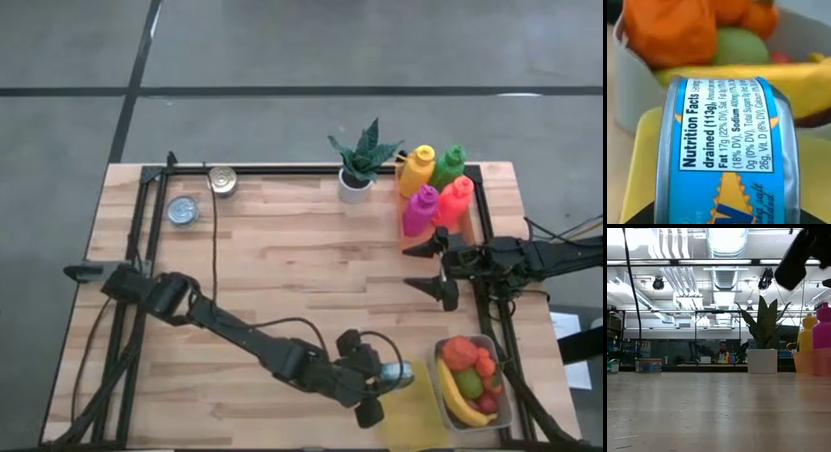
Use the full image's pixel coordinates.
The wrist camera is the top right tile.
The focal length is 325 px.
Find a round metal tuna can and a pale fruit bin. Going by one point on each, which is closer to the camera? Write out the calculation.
Round metal tuna can: pixel (728, 198), depth ≈ 7.5 cm
Pale fruit bin: pixel (637, 87), depth ≈ 22.8 cm
Comparison: 7.5 < 22.8
Answer: round metal tuna can
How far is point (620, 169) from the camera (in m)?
0.25
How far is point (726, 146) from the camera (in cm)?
7.9
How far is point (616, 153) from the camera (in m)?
0.26
